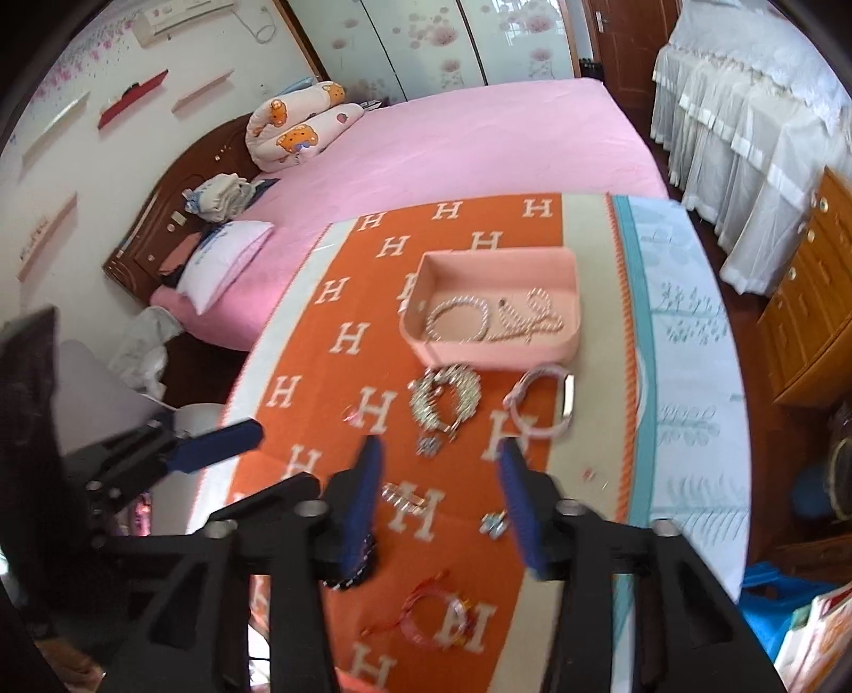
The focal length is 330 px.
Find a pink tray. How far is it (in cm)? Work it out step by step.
Pixel: (492, 275)
Edges: (402, 313), (580, 306)
Size in pixels = √((580 − 402)² + (313 − 306)²) = 178 px
Actual size ≈ 19.4 cm
Depth = focal length × actual size ÷ size in pixels = 330 × 19.4 ÷ 178 = 36.0 cm
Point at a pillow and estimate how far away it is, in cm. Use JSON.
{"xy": [223, 256], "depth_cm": 87.6}
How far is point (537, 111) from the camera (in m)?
0.99
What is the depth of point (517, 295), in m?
0.36
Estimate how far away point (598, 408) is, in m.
0.28
